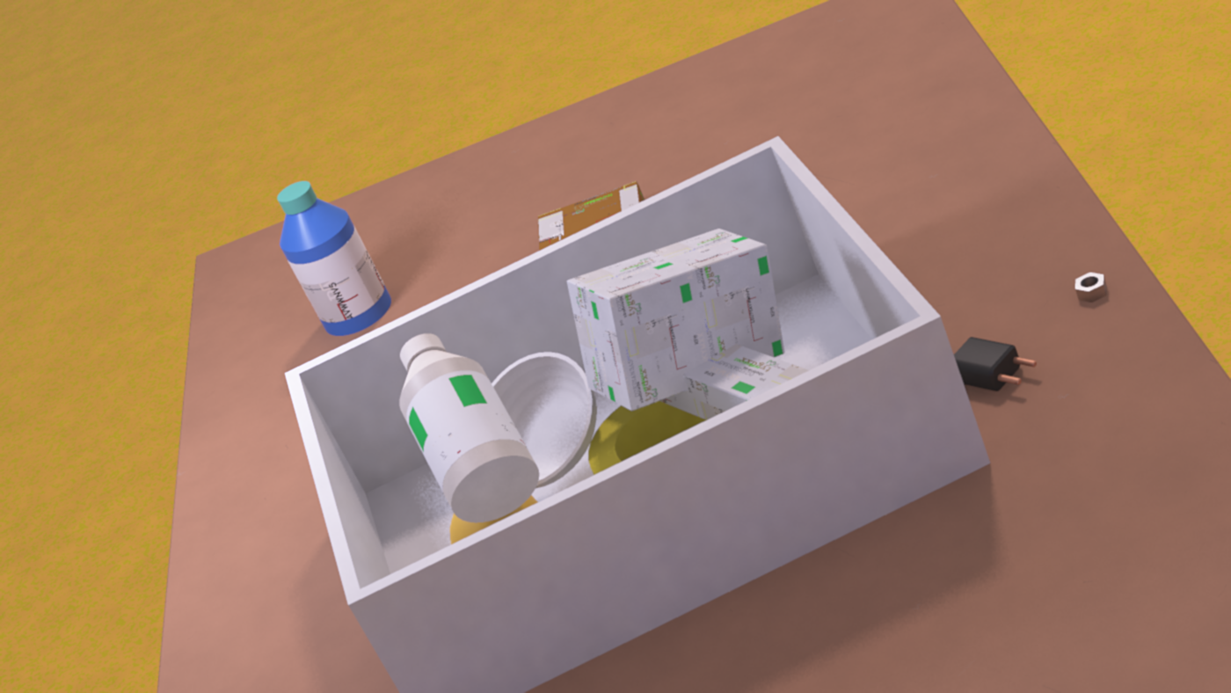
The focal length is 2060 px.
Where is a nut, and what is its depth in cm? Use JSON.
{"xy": [1090, 287], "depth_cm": 141.7}
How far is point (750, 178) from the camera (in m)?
1.514
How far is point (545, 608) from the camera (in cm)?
128.1
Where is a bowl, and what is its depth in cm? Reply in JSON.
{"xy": [549, 411], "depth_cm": 145.6}
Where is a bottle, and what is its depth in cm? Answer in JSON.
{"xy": [464, 433], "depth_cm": 132.7}
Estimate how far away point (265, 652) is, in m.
1.440
